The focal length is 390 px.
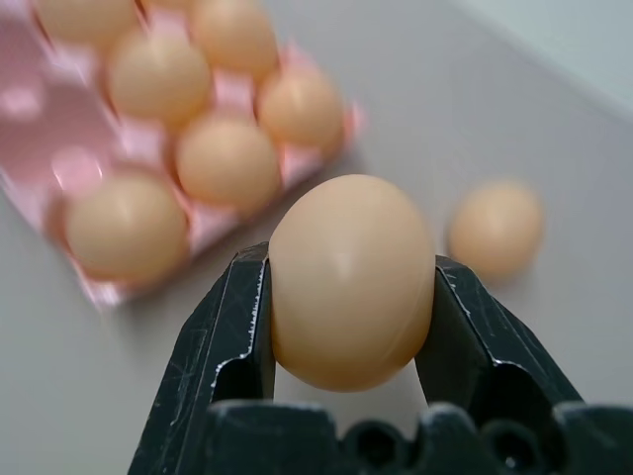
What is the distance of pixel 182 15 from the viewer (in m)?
0.184

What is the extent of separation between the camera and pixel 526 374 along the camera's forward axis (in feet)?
0.200

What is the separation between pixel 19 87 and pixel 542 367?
0.710ft

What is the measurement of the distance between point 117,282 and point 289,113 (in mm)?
93

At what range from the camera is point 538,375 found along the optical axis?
61 millimetres

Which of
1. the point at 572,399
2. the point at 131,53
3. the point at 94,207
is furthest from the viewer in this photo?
the point at 131,53

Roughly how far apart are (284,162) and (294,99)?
2.7 centimetres

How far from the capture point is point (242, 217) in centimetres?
15.5

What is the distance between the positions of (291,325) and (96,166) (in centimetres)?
12.8

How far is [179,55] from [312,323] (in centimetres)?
13.0

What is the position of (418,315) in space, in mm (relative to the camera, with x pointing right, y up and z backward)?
(21, -15, -76)

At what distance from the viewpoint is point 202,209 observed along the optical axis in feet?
0.482

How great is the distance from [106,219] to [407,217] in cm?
9.8

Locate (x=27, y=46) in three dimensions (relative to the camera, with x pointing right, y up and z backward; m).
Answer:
(-0.124, 0.083, -0.168)

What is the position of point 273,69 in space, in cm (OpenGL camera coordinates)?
(-1.8, 8.0, -18.7)

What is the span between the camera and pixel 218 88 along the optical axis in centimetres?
16.8

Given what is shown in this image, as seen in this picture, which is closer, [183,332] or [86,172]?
[183,332]

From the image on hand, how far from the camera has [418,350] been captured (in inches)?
3.27

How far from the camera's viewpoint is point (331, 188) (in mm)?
88

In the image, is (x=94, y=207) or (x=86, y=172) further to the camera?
(x=86, y=172)

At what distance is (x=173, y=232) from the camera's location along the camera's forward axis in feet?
0.438

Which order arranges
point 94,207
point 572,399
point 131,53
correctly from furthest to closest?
point 131,53 > point 94,207 > point 572,399

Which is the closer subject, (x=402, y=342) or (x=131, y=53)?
(x=402, y=342)
